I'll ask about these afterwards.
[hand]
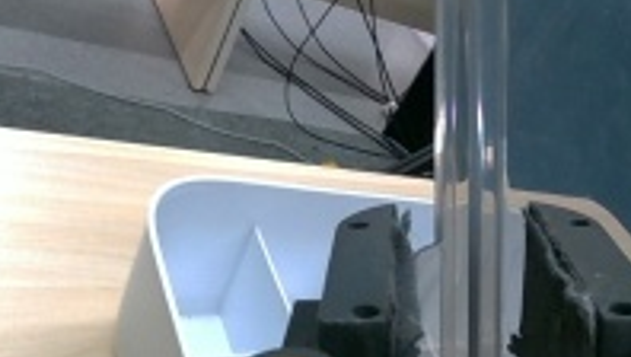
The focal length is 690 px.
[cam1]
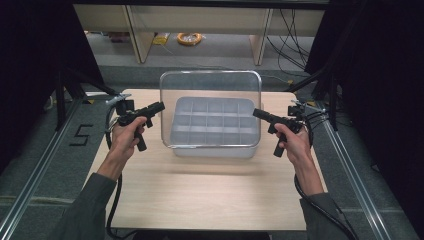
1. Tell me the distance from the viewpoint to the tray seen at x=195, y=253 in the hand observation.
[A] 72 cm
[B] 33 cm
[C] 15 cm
B
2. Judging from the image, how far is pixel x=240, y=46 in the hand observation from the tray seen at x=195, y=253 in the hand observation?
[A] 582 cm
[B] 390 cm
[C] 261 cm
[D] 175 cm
D
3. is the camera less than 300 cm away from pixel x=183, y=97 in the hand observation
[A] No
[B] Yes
B
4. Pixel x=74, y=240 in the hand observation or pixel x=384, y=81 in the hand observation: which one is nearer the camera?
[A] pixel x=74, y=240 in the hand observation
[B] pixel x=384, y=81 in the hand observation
A
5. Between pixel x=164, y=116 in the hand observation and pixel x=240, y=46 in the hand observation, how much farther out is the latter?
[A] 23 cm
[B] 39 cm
B
